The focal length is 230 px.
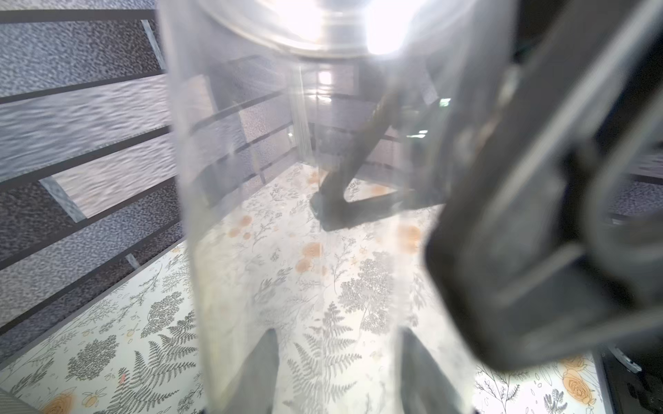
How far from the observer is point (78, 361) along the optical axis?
0.335 m

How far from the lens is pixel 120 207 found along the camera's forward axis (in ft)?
1.451

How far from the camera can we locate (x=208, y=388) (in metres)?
0.298

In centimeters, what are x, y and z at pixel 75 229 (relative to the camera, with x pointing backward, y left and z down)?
(-39.5, 44.3, 3.8)

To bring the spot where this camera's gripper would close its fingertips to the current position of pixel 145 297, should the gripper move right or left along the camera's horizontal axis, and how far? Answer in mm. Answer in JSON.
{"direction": "left", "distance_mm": 333}

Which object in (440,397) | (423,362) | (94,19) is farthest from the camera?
(94,19)

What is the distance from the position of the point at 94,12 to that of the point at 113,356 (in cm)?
48.7

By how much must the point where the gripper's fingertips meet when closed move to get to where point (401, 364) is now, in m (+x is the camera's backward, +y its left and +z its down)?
(0.012, -0.024, 0.003)

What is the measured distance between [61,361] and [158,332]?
12.7cm

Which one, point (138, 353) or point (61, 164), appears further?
point (61, 164)

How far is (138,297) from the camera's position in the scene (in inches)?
16.13

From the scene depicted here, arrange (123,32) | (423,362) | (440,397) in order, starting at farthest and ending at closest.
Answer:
1. (123,32)
2. (423,362)
3. (440,397)

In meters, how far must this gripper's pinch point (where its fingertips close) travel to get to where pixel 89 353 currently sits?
0.466

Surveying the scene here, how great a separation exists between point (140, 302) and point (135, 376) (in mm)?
125

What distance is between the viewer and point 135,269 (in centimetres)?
48.8

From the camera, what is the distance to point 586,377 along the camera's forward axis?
0.942 ft

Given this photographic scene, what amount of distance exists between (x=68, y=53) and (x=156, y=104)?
12.2cm

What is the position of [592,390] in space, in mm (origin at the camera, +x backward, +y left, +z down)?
(-277, -307, 207)

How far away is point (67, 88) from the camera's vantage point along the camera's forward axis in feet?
1.161

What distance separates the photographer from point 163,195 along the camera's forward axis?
502 mm

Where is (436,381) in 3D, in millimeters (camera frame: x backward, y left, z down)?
(-279, -121, 197)

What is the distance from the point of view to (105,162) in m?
0.410

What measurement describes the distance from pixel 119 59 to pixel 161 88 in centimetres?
6.8

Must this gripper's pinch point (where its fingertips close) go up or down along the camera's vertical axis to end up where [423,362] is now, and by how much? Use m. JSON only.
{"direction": "down", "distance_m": 0.131}

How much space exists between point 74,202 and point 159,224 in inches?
5.38

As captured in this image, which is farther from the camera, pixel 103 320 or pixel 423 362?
pixel 103 320
